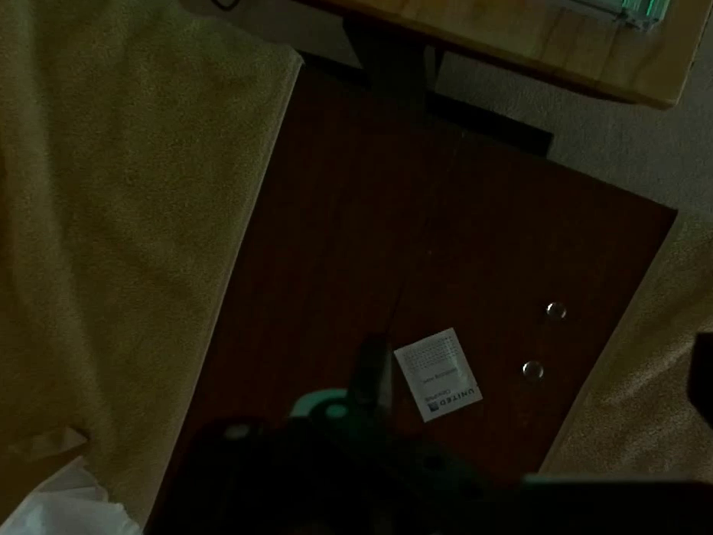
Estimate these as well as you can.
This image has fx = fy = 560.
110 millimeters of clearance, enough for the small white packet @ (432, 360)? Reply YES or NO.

YES

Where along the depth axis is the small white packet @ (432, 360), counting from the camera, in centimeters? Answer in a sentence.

The depth of the small white packet @ (432, 360) is 56.0 centimeters.

